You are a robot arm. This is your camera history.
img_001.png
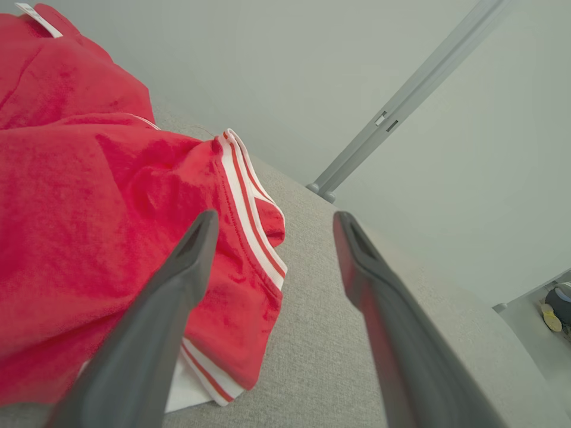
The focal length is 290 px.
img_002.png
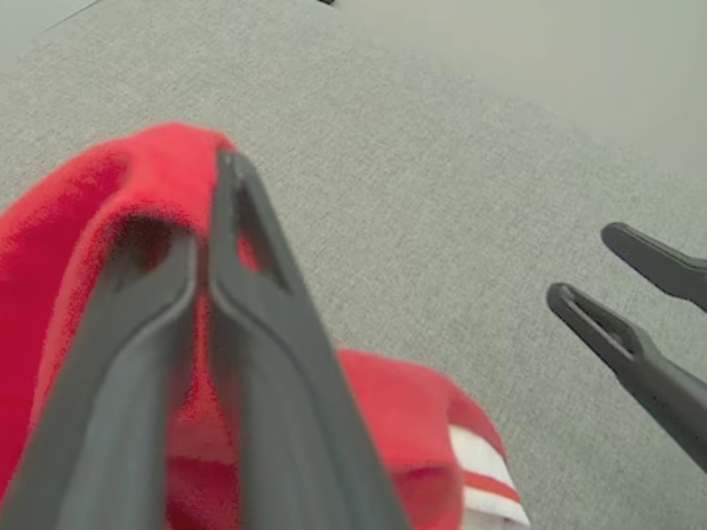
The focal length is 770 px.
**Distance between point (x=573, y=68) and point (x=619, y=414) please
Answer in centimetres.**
Around 93.7 centimeters.

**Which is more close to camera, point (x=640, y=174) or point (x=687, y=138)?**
I'd say point (x=640, y=174).

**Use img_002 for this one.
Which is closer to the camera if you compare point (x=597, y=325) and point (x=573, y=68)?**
Looks like point (x=597, y=325).

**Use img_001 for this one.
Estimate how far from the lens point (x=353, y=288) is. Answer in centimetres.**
About 8.9 centimeters from the camera.

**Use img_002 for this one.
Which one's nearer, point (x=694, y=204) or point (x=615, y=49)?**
Going with point (x=694, y=204).

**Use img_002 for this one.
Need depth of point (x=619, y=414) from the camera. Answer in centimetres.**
I'd estimate 39.7 centimeters.

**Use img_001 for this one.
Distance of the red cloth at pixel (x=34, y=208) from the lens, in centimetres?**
I'd say 12.2 centimeters.

